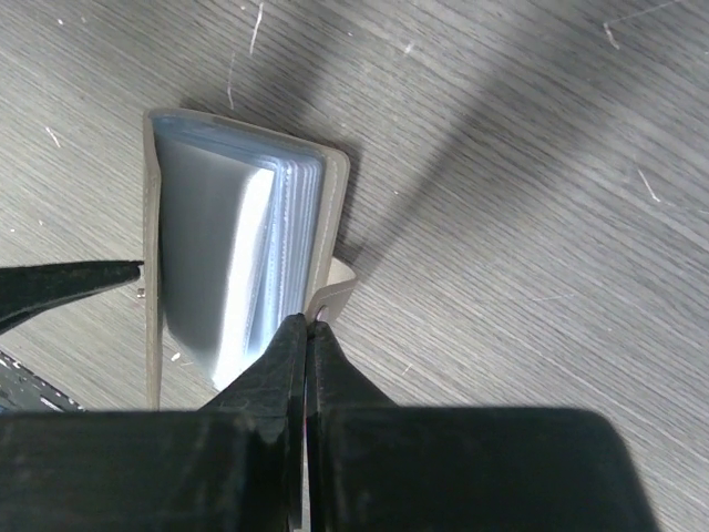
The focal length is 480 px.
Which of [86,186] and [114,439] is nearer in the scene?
[114,439]

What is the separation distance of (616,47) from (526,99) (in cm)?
2.6

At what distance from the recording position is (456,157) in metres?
0.168

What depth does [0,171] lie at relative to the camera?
226 mm

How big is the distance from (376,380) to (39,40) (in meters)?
0.206

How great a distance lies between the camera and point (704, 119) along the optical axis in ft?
0.478

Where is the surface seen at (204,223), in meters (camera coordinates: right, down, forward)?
(-0.050, -0.014, 0.156)

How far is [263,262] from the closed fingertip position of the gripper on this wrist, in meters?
0.031

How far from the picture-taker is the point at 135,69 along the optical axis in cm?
18.2

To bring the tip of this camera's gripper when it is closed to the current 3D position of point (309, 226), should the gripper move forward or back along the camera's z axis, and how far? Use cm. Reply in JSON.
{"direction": "forward", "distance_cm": 2.1}

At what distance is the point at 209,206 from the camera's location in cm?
15.3

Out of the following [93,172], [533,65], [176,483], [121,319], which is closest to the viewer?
[176,483]

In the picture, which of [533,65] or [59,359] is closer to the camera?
[533,65]

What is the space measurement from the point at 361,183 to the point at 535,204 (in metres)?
0.061

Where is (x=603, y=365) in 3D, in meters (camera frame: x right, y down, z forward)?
(0.095, 0.038, 0.190)

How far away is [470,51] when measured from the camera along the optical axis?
5.99 inches

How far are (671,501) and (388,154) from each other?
0.621ft

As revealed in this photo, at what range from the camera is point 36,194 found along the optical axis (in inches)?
8.94

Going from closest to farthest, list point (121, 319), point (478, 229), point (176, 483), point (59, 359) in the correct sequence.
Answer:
point (176, 483)
point (478, 229)
point (121, 319)
point (59, 359)

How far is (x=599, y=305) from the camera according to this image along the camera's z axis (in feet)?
0.589

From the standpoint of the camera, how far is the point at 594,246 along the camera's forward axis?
17.0cm

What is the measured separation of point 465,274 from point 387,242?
3.2 centimetres

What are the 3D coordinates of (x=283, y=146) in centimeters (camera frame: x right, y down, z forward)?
(-2.5, -4.0, 16.2)

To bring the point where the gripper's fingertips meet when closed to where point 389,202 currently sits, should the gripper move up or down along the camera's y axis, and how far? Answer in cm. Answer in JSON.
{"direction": "up", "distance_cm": 4.4}

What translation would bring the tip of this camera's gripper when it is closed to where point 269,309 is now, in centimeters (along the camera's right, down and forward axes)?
(-1.6, -0.4, 2.2)

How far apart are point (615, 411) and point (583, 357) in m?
0.029

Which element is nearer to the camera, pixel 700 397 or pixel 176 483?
pixel 176 483
